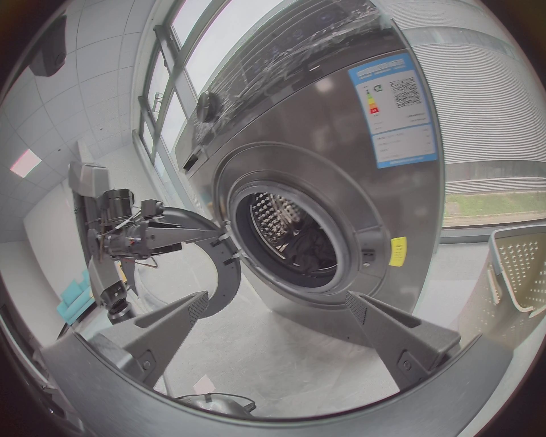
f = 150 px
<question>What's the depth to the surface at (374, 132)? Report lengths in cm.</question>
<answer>~12 centimetres.</answer>
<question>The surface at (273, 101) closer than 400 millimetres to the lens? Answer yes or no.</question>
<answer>Yes.</answer>
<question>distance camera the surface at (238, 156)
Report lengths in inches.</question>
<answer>~10 inches.</answer>
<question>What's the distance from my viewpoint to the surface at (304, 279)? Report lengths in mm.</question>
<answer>~400 millimetres.</answer>
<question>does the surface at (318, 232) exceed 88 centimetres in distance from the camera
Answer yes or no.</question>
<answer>No.</answer>
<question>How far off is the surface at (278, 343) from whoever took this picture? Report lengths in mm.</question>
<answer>~512 millimetres.</answer>
